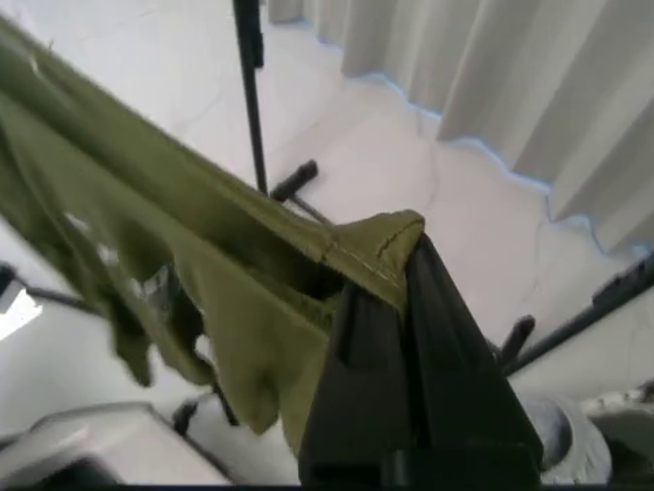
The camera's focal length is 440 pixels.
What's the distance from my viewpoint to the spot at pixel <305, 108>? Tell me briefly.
Seen from the camera, the spot at pixel <305, 108> lies at a depth of 1423 mm.

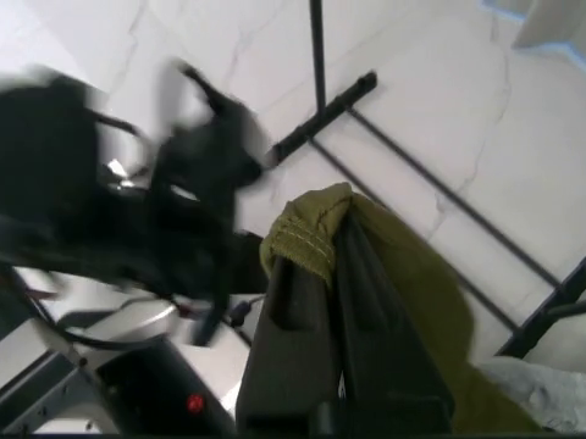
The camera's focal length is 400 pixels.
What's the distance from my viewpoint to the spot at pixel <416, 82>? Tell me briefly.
Seen from the camera, the spot at pixel <416, 82> lies at a depth of 1120 mm.

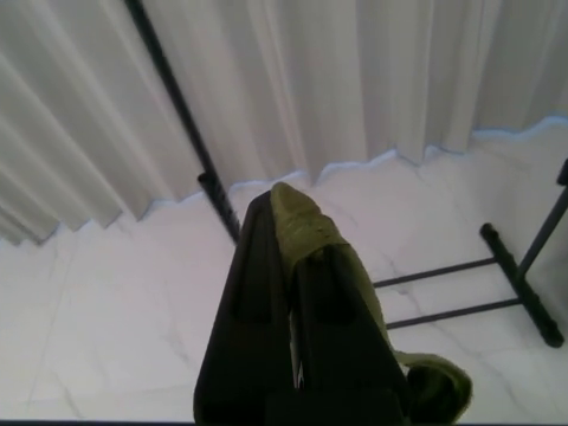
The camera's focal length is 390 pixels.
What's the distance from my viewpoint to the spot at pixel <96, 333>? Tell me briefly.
Seen from the camera, the spot at pixel <96, 333> lies at a depth of 1381 mm.

